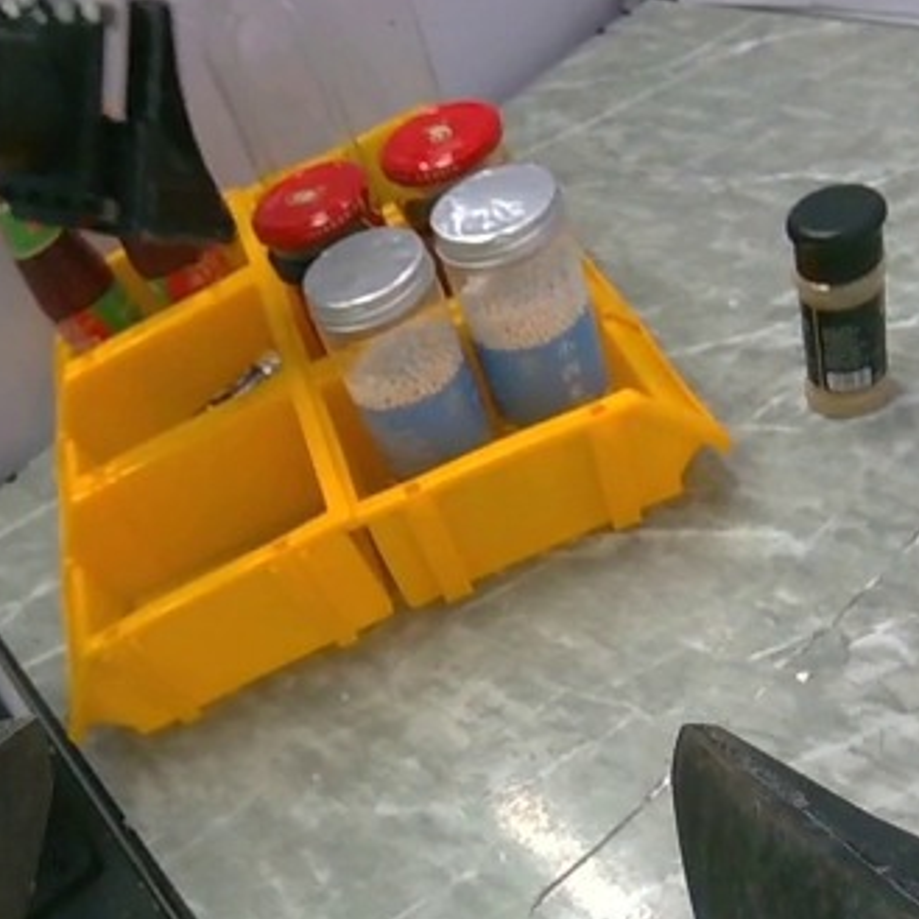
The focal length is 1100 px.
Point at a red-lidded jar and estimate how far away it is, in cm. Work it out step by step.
Pixel: (442, 143)
Edge pixels: (401, 194), (488, 103)
Span in the image = √((488 - 401)² + (194 - 103)²) = 126 px
Real span ≈ 6.7 cm
Depth = focal length × real span / span in the image = 1100 × 6.7 / 126 = 58.5 cm
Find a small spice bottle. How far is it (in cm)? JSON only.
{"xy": [833, 224], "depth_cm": 46.3}
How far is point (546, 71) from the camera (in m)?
0.930
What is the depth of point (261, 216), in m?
0.575
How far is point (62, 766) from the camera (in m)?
0.573
